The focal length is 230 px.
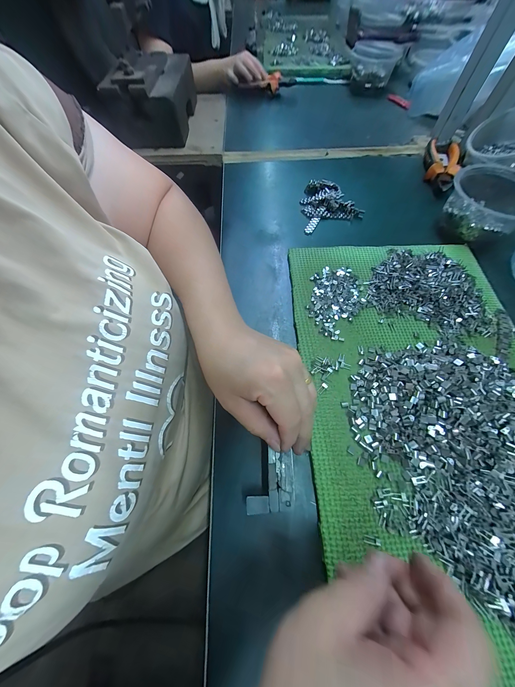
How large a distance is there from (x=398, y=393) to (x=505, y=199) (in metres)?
0.41

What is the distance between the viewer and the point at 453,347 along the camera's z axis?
253 mm

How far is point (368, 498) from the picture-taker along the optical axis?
0.644ft

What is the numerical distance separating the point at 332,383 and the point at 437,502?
0.13 meters

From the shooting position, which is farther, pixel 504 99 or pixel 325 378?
pixel 504 99

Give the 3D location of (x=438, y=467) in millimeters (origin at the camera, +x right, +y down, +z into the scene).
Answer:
(162, 111, 203)

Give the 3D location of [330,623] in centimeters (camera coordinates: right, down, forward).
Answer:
(3.5, 13.6, 11.0)

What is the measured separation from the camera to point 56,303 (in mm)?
142

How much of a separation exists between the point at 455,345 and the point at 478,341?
0.120 ft

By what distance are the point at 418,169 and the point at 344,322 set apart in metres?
0.43

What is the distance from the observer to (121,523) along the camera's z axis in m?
0.15

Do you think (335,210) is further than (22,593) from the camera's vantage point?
Yes

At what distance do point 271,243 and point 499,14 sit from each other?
0.46m

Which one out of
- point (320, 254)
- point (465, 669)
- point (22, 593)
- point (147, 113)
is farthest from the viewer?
point (147, 113)

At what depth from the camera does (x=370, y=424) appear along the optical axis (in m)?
0.22

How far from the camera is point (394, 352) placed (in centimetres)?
25.6

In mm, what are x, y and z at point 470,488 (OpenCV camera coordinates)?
(182, 124, 193)

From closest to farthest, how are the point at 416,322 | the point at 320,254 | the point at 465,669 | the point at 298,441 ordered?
the point at 465,669, the point at 298,441, the point at 416,322, the point at 320,254

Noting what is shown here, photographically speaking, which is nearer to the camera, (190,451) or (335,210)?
(190,451)

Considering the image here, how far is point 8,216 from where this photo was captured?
0.430 ft

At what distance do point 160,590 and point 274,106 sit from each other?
1.09 metres

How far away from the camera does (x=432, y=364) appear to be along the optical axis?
0.757 ft

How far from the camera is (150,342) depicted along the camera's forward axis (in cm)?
17.2
